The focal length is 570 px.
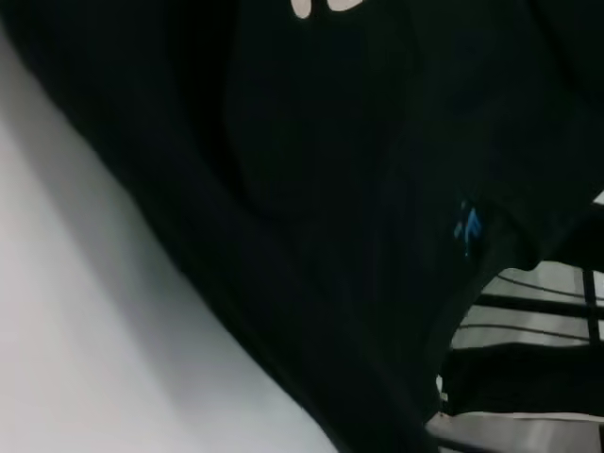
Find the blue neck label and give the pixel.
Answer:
[467, 227]

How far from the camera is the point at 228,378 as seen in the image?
0.196m

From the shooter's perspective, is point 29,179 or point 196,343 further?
point 196,343

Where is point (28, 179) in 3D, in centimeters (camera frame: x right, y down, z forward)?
(-6.7, -1.3, 14.6)

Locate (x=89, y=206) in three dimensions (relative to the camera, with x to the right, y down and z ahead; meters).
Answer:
(-0.056, -0.006, 0.158)

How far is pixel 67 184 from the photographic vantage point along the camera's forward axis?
154 millimetres

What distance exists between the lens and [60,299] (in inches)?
6.02

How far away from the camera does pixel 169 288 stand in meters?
0.178

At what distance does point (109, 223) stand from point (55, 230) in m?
0.016

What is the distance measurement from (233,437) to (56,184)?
4.10 inches

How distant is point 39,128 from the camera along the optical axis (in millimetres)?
148

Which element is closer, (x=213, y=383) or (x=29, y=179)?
(x=29, y=179)

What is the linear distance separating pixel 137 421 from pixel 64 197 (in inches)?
2.70

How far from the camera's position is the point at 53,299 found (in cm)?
15.1

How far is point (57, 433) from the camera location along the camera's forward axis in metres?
0.152

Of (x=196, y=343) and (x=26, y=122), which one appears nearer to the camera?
(x=26, y=122)

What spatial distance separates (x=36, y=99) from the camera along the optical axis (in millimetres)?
147

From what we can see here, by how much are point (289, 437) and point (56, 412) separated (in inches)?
3.75
